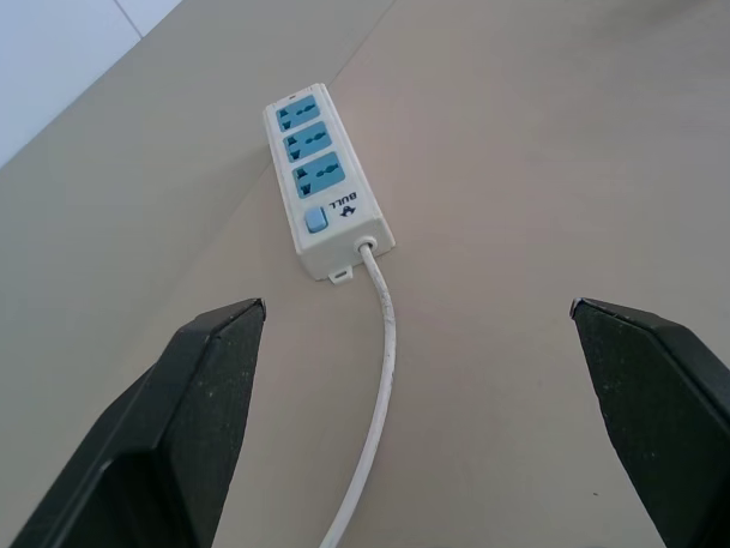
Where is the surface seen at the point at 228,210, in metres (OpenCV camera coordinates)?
(-0.105, -0.049, 0.367)

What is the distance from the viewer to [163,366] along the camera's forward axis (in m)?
0.068

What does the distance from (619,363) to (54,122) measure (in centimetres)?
67.1

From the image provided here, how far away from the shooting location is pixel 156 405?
2.45 inches

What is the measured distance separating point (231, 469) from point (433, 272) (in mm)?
220

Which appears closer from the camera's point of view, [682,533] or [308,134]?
[682,533]

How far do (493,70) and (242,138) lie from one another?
21.9 cm

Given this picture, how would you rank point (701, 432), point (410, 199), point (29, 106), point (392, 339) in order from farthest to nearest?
point (29, 106) > point (410, 199) > point (392, 339) > point (701, 432)

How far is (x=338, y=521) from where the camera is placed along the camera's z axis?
0.706 ft

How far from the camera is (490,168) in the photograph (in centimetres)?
32.1

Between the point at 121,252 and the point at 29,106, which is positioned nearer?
the point at 121,252

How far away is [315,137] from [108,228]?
0.208 metres

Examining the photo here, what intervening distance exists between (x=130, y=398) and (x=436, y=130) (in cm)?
33.4

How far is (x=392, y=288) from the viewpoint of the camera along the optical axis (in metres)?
0.292

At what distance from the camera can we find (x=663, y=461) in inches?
2.81

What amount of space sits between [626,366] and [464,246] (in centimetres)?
21.4

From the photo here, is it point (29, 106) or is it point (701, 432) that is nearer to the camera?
point (701, 432)

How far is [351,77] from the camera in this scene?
439 millimetres

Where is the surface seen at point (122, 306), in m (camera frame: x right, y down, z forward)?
(-0.175, 0.024, 0.343)

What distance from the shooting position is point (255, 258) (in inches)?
12.91

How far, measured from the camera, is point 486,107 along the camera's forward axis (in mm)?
358

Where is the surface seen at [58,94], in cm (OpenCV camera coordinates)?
(-35.4, -20.8, 54.8)

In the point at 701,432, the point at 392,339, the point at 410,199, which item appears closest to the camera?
the point at 701,432
